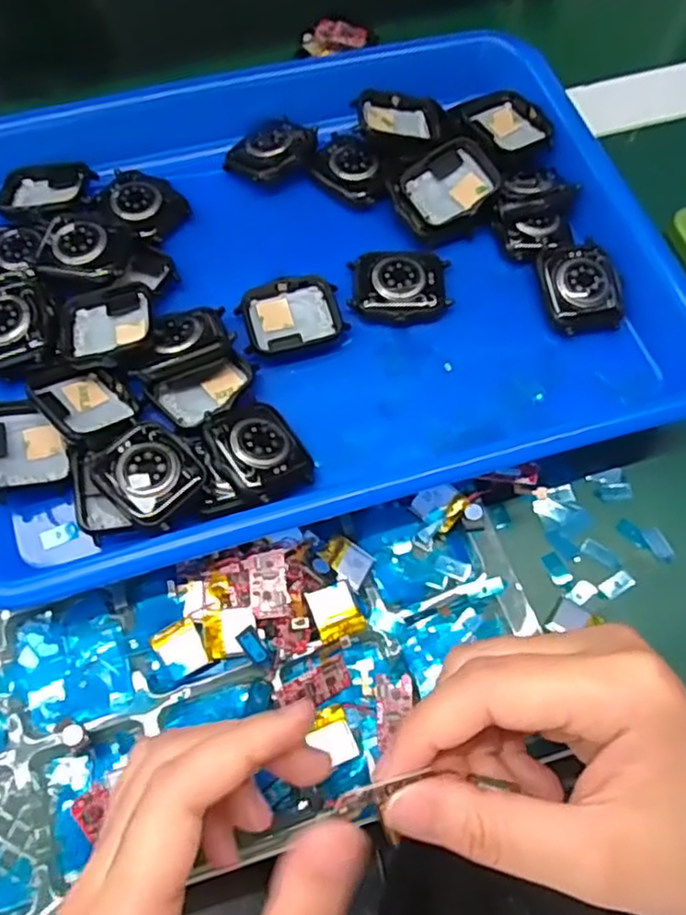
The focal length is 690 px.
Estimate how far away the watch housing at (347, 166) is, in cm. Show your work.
Edge pixels: (324, 144), (380, 200)
True size ~ 4.0 cm
Size in pixels = sqrt((380 - 324)**2 + (200 - 144)**2) = 79 px
Depth = focal length * true size / size in pixels = 690 * 4.0 / 79 = 34.9 cm
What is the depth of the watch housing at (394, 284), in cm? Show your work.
Edge pixels: (350, 301), (451, 301)
True size ~ 4.7 cm
Size in pixels = 451 - 350 = 101 px
Depth = focal length * true size / size in pixels = 690 * 4.7 / 101 = 32.1 cm
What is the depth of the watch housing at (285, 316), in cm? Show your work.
Edge pixels: (246, 332), (338, 303)
True size ~ 4.4 cm
Size in pixels = sqrt((338 - 246)**2 + (332 - 303)**2) = 96 px
Depth = focal length * true size / size in pixels = 690 * 4.4 / 96 = 31.6 cm
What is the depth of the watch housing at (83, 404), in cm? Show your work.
Edge pixels: (34, 404), (137, 404)
True size ~ 4.4 cm
Size in pixels = 137 - 34 = 103 px
Depth = focal length * true size / size in pixels = 690 * 4.4 / 103 = 29.5 cm
